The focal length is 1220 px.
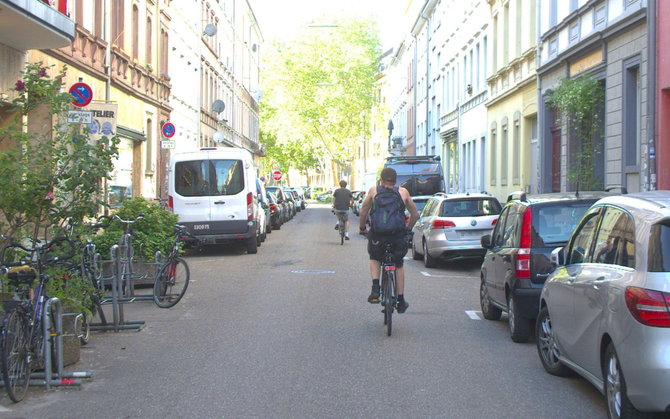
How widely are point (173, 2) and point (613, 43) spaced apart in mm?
23311

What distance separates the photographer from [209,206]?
28.1 meters

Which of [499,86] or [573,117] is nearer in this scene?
[573,117]

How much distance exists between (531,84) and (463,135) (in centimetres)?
2031

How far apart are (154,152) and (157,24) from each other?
4358 millimetres

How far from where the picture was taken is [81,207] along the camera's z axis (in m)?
10.5

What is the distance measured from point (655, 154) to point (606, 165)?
415 cm

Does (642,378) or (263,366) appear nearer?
(642,378)

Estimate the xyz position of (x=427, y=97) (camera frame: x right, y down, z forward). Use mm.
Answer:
(5920, -7102, 78248)

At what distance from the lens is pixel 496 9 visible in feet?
148

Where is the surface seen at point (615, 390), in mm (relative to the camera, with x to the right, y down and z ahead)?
(1883, 1204, 8215)

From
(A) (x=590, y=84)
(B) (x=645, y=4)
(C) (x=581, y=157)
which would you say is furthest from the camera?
(C) (x=581, y=157)

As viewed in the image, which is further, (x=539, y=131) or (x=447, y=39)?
(x=447, y=39)

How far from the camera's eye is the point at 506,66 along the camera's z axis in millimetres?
42936

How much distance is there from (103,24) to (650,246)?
85.2 feet

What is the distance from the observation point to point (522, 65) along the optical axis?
37.9 metres

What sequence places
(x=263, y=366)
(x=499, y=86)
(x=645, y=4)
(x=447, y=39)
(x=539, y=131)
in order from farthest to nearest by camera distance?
1. (x=447, y=39)
2. (x=499, y=86)
3. (x=539, y=131)
4. (x=645, y=4)
5. (x=263, y=366)

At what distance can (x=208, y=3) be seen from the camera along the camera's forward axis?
56559 millimetres

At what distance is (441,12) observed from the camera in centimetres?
6894

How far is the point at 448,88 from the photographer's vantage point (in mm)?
64065

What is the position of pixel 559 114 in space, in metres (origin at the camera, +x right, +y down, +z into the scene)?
(5.93, -2.48, 32.28)

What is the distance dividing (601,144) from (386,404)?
61.0 ft

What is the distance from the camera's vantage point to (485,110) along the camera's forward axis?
4818 cm
